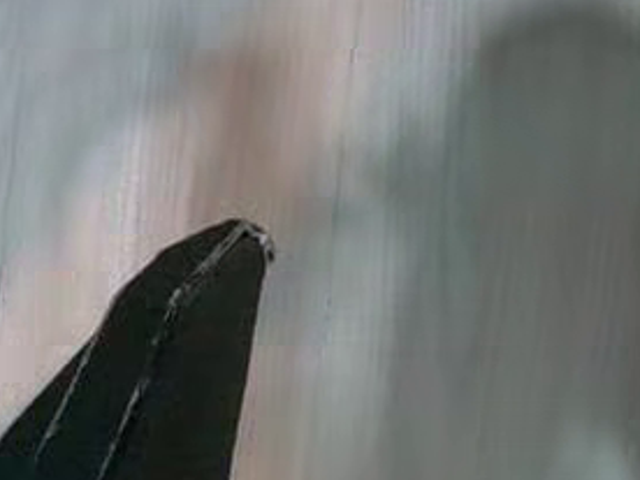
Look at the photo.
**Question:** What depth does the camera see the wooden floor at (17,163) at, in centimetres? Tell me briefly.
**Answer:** From where the picture was taken, the wooden floor at (17,163) is about 56.3 cm away.

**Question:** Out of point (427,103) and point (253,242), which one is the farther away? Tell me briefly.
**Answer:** Comparing point (427,103) with point (253,242), the object at greater depth is point (427,103).

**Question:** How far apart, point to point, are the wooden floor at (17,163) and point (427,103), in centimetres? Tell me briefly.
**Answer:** As the crow flies, the wooden floor at (17,163) to point (427,103) is 23.4 cm.

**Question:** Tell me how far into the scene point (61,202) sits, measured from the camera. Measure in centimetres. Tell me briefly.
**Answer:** Point (61,202) sits 55.6 cm from the camera.

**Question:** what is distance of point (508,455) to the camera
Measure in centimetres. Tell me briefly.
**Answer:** The range from the camera to point (508,455) is 48.9 cm.

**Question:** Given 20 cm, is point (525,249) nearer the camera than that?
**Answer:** No

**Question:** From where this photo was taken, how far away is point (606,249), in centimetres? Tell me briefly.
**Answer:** From the lens, point (606,249) is about 47.5 cm away.

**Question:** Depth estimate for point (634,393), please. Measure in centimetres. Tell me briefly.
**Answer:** The camera sees point (634,393) at a depth of 47.0 cm.

